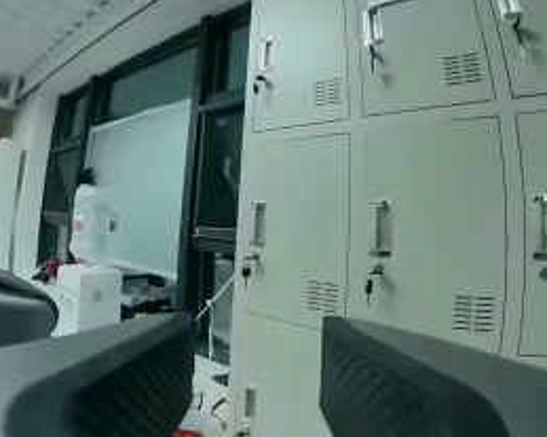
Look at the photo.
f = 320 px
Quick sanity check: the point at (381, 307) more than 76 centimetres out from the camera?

No

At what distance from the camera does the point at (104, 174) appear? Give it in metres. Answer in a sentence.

Measured from the camera, the point at (104, 174) is 2.635 metres away.

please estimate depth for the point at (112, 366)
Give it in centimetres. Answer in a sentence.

The z-distance from the camera to the point at (112, 366) is 6.4 centimetres.

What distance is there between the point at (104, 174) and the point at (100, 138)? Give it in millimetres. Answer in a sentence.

Going straight from the point at (104, 174) to the point at (100, 138) covers 416 millimetres.

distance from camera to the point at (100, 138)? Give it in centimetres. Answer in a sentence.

The point at (100, 138) is at a depth of 275.0 centimetres.

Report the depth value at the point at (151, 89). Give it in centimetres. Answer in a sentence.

The z-distance from the camera to the point at (151, 89) is 242.3 centimetres.

